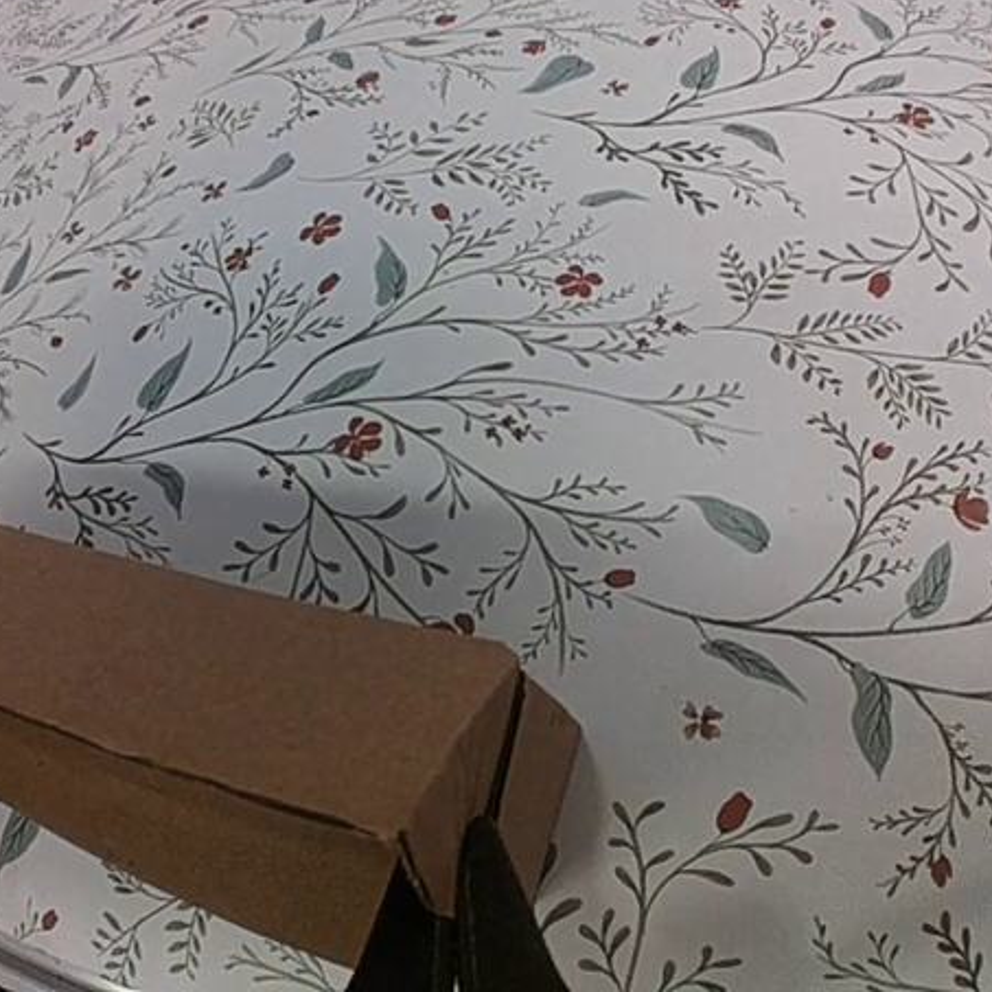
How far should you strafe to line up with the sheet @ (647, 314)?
Right 2.5 inches
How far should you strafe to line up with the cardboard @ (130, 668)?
Left 1.9 inches
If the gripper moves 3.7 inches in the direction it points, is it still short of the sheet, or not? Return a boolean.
True
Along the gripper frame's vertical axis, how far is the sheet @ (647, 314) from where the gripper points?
Up 1.3 inches
